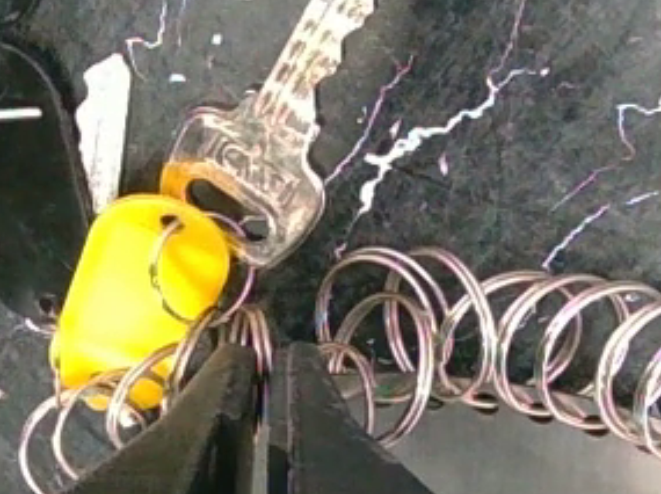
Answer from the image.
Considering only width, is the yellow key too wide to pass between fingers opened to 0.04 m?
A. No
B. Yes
A. No
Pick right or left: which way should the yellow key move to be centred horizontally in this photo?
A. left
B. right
B. right
